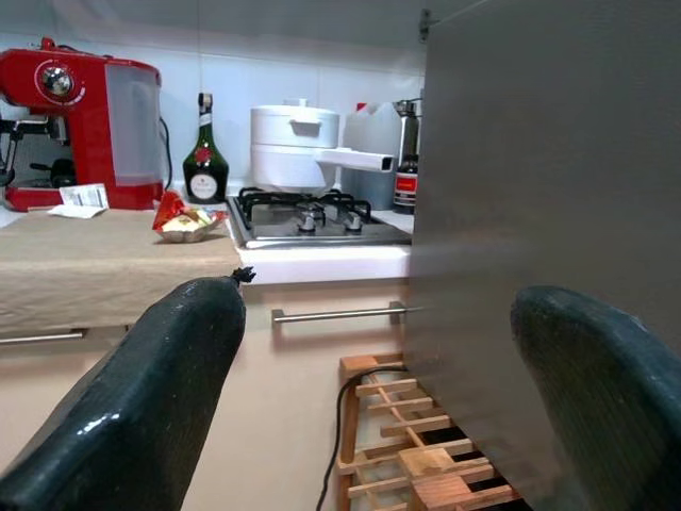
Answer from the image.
Query: Relative to the camera, is the spot at pixel <324, 238> nearer than the spot at pixel <263, 69>?
Result: yes
Query: Relative to the camera, is the spot at pixel <104, 325> nearer than the spot at pixel <343, 77>?
Result: yes
Query: What's the distance from my viewpoint to the spot at pixel <269, 490> in millimetres?
Result: 707 millimetres
Query: What's the distance to the spot at pixel <374, 391> from the camera position in millimetres?
Result: 601 millimetres
Query: So how far away from us is the spot at pixel <350, 432> in this picture in millimetres?
Result: 681 millimetres
Query: What is the true 3D distance from the spot at pixel <324, 238> to the spot at pixel <343, 77> in millimetres?
Result: 622 millimetres
Query: how far between the spot at pixel <269, 490> and the spot at pixel <263, 69>
Report lengths in millimetres.
Result: 901 millimetres
